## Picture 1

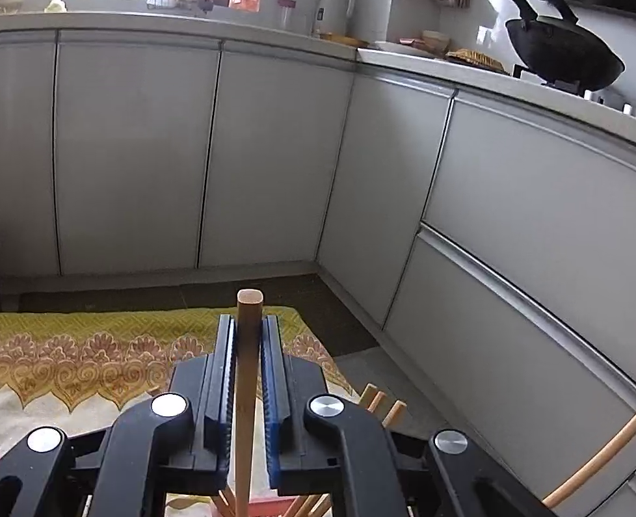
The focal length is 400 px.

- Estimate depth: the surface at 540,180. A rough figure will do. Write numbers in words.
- sixty-five centimetres
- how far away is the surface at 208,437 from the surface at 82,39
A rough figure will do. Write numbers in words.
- ninety-four centimetres
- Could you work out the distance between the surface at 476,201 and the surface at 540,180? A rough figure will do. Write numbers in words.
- sixteen centimetres
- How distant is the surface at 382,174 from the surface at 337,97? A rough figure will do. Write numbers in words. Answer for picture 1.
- twenty-seven centimetres
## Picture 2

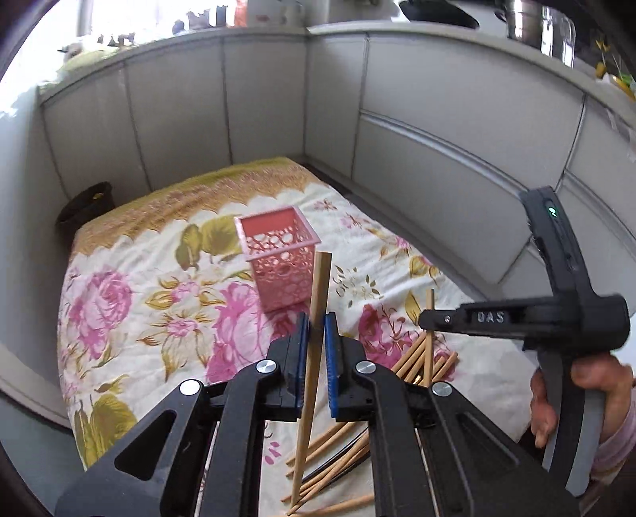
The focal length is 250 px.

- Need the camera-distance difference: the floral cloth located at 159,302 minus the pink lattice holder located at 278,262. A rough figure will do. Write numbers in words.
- four centimetres
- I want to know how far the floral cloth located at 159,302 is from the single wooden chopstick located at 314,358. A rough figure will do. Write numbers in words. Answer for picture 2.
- twenty-eight centimetres
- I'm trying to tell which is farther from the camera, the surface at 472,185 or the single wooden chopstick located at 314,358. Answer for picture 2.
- the surface at 472,185
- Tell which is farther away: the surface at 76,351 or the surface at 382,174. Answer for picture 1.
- the surface at 382,174
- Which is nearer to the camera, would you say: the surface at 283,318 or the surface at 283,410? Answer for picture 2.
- the surface at 283,410
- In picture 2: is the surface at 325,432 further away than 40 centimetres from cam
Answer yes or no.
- no
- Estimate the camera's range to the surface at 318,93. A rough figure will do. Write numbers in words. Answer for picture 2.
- ninety-three centimetres
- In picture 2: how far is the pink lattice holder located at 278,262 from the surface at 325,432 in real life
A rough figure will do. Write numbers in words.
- eighteen centimetres
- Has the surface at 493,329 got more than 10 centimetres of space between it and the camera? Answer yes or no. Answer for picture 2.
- yes
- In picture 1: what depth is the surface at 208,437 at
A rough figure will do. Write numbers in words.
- seven centimetres
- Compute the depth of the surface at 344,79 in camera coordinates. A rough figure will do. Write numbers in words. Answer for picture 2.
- seventy-seven centimetres
